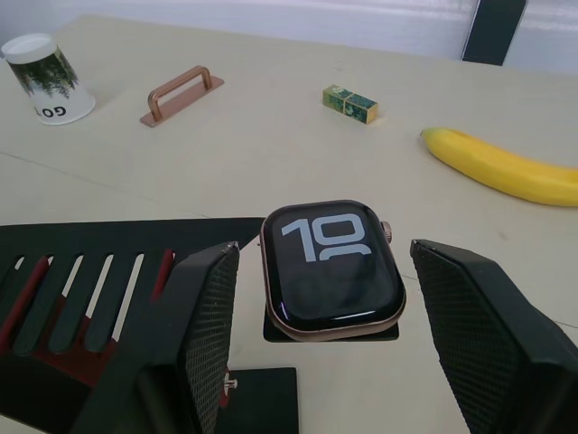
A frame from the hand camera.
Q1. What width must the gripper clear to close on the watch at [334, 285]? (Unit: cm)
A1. 3.5 centimeters.

